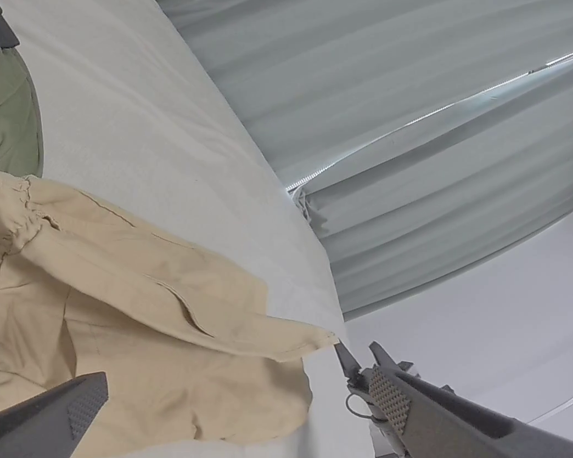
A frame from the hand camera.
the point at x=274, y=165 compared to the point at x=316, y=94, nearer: The point at x=316, y=94.
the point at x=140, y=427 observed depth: 17 centimeters.
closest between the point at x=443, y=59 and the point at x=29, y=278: The point at x=29, y=278.
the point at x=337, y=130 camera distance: 124 centimeters.
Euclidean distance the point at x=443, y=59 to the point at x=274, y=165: 89 centimeters.
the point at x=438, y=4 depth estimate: 89 centimeters.
